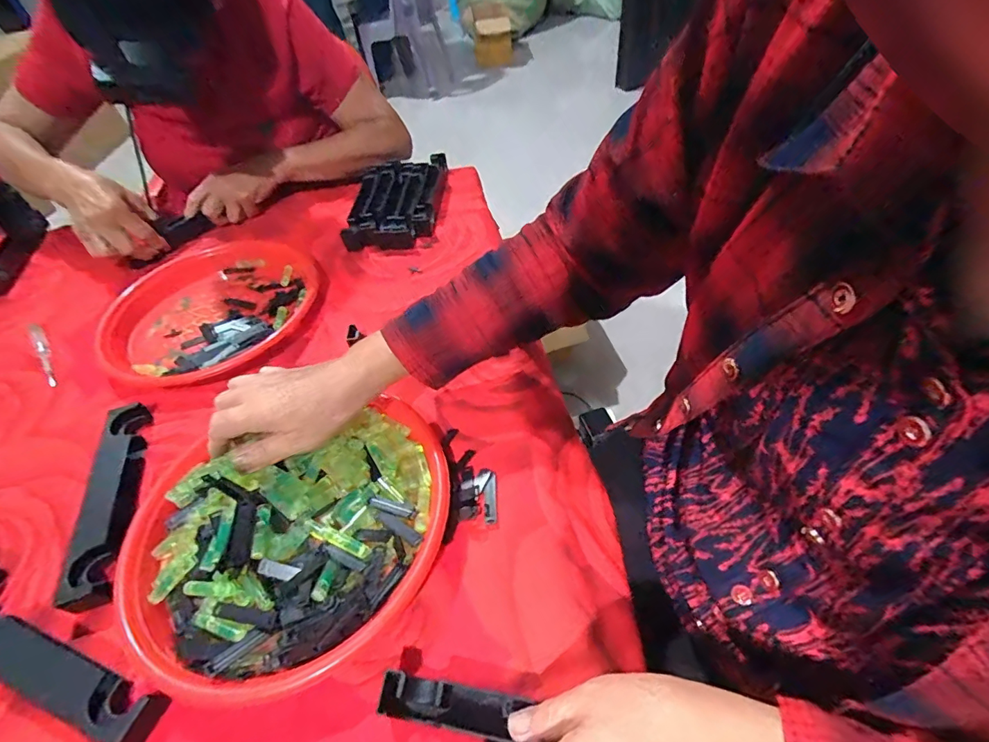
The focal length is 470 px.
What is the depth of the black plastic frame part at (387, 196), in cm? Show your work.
Edges: (444, 154), (348, 250)
True size across the view ≈ 20.3 cm
Size in pixels = √((444 − 348)² + (250 − 154)²) = 136 px
Distance = focal length × true size / size in pixels = 470 × 20.3 / 136 = 70.2 cm
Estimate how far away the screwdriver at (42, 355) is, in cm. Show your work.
Edges: (34, 324), (55, 387)
True size across the view ≈ 7.9 cm
Size in pixels = √((55 − 34)² + (387 − 324)²) = 66 px
Distance = focal length × true size / size in pixels = 470 × 7.9 / 66 = 56.3 cm
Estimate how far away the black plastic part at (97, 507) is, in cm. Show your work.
Edges: (137, 402), (78, 613)
True size across the view ≈ 19.5 cm
Size in pixels = √((137 − 78)² + (613 − 402)²) = 219 px
Distance = focal length × true size / size in pixels = 470 × 19.5 / 219 = 41.8 cm
